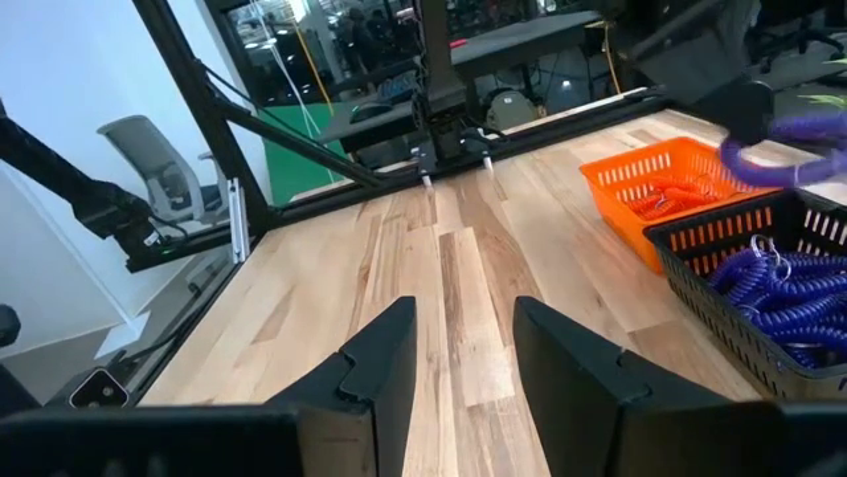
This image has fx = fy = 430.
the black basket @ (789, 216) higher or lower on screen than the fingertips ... higher
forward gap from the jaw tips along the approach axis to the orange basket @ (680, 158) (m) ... 0.341
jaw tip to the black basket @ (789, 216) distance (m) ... 0.316
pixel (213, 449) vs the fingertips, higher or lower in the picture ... lower
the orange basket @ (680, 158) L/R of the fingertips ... right
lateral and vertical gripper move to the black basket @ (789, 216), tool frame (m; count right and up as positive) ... [0.245, -0.035]
